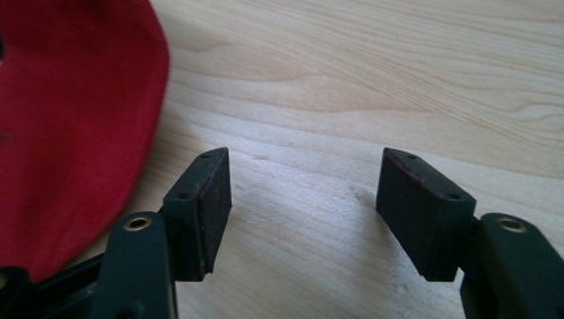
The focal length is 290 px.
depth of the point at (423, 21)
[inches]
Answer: 6.5 in
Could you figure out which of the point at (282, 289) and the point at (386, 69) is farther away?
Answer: the point at (386, 69)
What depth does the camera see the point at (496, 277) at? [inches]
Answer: 2.1 in
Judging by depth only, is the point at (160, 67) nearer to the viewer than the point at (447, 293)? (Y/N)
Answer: N
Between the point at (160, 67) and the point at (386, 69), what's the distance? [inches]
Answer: 4.4 in
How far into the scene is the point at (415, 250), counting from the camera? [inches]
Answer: 3.0 in
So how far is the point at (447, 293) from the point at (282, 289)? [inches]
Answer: 2.3 in
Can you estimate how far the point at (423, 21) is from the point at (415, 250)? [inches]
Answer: 5.7 in
